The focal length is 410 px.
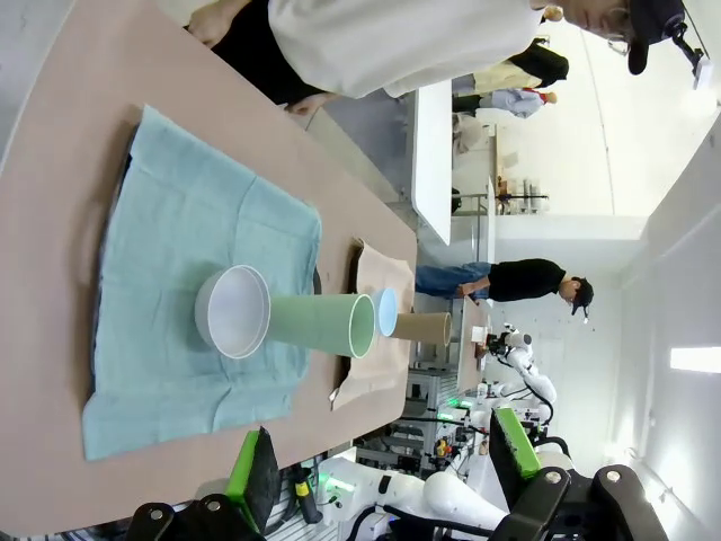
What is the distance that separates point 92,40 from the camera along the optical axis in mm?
327

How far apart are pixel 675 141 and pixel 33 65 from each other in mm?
5487

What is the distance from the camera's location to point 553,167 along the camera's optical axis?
4.36m

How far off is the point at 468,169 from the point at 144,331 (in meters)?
4.84

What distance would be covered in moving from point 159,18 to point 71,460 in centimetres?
53.9

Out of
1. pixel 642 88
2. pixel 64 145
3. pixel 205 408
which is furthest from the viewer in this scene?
pixel 642 88

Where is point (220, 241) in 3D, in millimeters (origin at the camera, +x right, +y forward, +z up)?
(-194, 574, 55)

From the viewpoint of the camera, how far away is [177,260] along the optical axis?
0.49 m

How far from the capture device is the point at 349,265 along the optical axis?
104.3cm

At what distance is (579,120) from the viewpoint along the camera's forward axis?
4150 mm

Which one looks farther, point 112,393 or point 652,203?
point 652,203

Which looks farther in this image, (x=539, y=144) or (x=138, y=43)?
(x=539, y=144)

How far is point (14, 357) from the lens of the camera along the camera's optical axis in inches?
11.03

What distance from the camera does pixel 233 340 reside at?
545 millimetres

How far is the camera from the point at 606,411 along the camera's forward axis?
457.1 centimetres

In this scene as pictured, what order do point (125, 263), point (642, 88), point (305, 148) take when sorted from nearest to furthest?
point (125, 263) < point (305, 148) < point (642, 88)

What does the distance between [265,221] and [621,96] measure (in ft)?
16.93

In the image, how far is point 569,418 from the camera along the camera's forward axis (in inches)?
188.83

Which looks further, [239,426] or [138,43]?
[239,426]

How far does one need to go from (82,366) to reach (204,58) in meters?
0.45

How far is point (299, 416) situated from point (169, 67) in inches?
26.75

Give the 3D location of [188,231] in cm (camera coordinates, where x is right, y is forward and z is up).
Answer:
(-21.9, 51.3, 6.3)

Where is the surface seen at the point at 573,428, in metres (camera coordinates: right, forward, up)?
(2.994, 4.744, -2.031)
